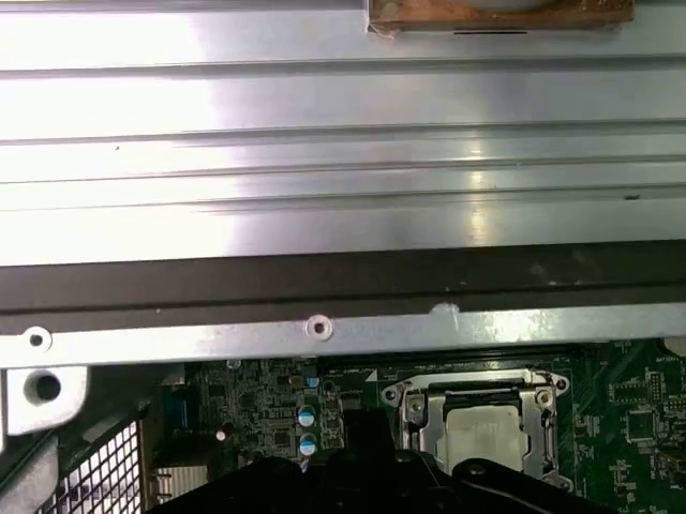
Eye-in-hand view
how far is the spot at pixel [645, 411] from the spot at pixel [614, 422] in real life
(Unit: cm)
1.9 cm.
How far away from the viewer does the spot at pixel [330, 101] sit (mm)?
248 mm.
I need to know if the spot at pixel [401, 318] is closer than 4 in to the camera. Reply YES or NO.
YES.
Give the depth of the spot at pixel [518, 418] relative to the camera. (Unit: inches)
8.7 in.
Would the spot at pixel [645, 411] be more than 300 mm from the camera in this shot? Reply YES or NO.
NO.
